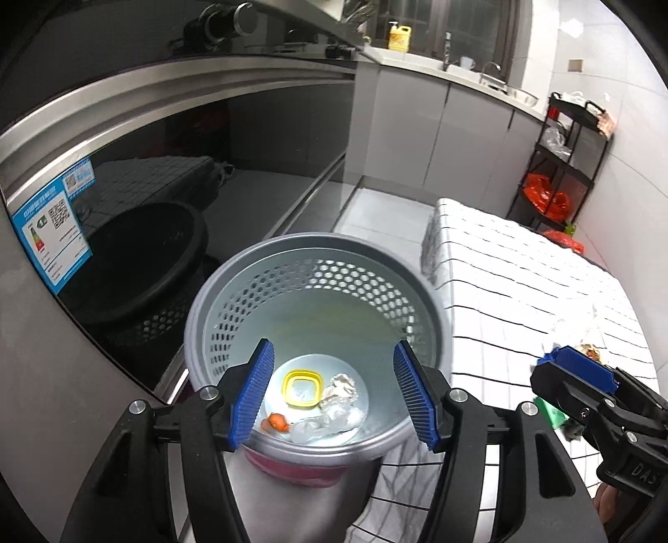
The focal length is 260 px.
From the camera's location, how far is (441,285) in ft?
1.111

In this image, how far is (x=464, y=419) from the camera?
0.061m

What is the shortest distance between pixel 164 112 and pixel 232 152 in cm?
12.6

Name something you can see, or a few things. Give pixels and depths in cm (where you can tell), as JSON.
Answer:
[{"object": "grey perforated bin", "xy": [317, 334], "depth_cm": 44.0}, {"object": "tabletop", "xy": [522, 301], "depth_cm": 31.1}, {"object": "yellow square lid", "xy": [303, 387], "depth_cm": 42.7}, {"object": "crumpled foil ball", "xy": [343, 386], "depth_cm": 39.5}, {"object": "blue label", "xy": [50, 234]}]

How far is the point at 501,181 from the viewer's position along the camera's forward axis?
3.655 feet

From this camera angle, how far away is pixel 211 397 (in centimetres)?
7.1

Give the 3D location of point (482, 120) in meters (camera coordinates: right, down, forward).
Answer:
(0.744, -0.802, 0.943)

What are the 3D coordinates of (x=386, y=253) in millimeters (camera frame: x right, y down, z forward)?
(64, -32, 308)

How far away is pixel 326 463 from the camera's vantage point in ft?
0.487

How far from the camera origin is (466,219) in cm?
45.4

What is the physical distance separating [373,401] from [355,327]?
0.418 feet

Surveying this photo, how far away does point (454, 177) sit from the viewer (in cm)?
121.7

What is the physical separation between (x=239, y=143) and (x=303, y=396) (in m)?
0.407

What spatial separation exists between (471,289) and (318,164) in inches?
18.65

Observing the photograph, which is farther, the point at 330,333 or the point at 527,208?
the point at 527,208

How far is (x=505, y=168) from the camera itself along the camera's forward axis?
1.055 meters

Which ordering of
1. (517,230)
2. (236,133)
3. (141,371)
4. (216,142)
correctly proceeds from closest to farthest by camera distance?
(141,371) → (216,142) → (236,133) → (517,230)

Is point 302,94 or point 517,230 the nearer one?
point 302,94
